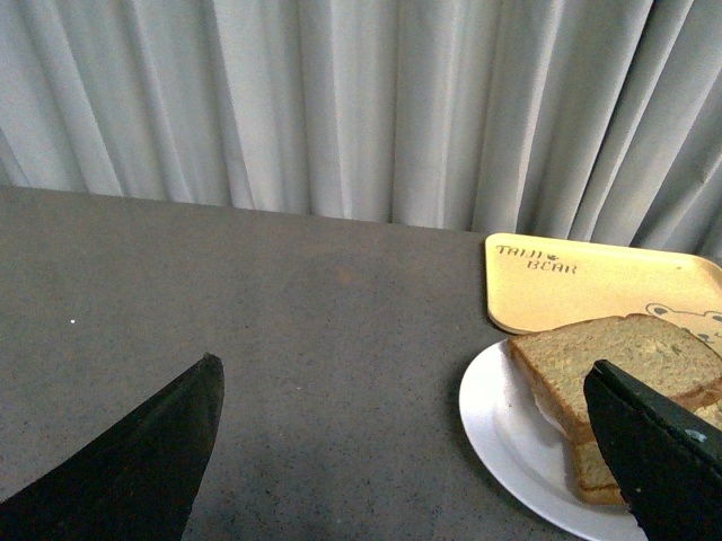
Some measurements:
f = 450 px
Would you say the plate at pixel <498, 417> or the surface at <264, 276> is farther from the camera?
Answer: The surface at <264, 276> is deeper.
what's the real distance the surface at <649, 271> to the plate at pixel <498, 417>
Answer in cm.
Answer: It comes to 36.7 cm.
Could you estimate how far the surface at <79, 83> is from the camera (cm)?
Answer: That's 66.9 cm.
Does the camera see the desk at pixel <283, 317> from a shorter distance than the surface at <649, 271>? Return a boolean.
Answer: true
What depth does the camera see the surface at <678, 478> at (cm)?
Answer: The camera is 7.4 cm from the surface at <678, 478>.
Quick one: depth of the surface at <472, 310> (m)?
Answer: I'd estimate 0.524 m.
